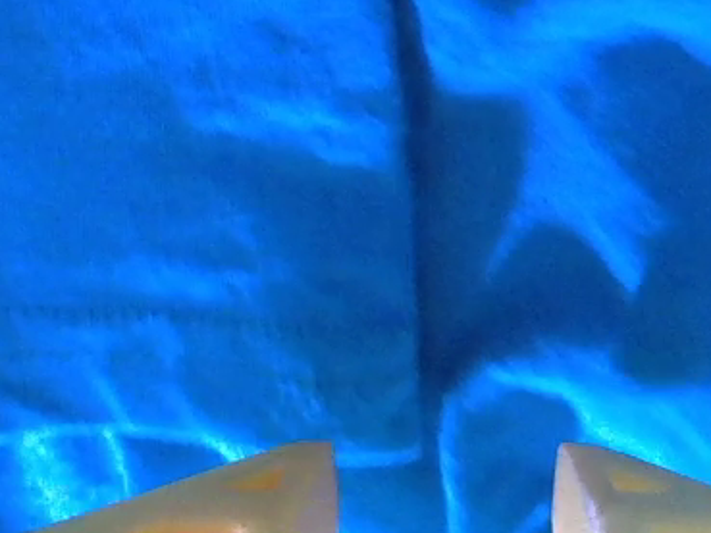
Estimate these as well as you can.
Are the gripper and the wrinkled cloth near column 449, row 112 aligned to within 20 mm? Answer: No.
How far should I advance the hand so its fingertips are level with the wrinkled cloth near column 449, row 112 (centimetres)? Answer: 1.5 cm.
